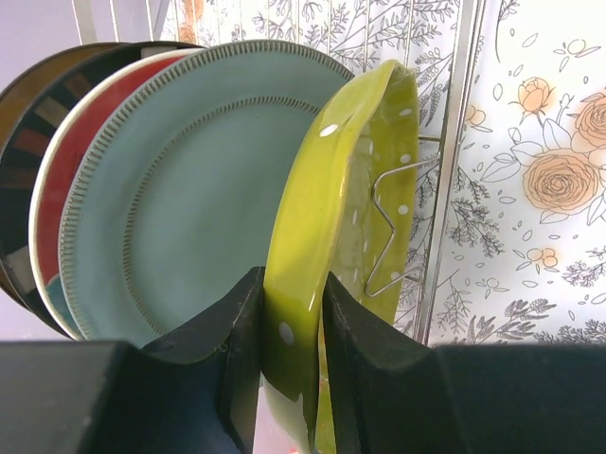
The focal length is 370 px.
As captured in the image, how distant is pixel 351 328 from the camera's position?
0.278 ft

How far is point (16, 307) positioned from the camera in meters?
0.42

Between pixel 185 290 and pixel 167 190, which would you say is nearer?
pixel 167 190

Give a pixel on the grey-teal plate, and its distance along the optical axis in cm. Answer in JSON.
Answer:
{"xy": [190, 209], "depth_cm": 20.6}

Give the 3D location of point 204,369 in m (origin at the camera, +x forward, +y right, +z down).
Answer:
(0.052, -0.013, 0.020)

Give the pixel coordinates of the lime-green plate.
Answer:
(341, 218)

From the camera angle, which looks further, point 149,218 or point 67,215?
point 149,218

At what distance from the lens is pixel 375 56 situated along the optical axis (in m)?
0.27

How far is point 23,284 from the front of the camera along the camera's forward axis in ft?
0.70

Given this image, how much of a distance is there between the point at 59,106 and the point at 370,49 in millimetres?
206

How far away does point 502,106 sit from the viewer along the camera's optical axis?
0.763 feet

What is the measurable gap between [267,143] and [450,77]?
0.432 ft

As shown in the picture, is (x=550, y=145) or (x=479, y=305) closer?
(x=550, y=145)

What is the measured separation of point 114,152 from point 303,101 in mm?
108

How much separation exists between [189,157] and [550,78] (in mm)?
211

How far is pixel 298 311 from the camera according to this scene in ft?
0.39

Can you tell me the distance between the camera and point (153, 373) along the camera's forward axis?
41mm

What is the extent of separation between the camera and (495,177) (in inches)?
9.83

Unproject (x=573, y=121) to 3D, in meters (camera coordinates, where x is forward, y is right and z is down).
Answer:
(0.214, 0.162, -0.064)
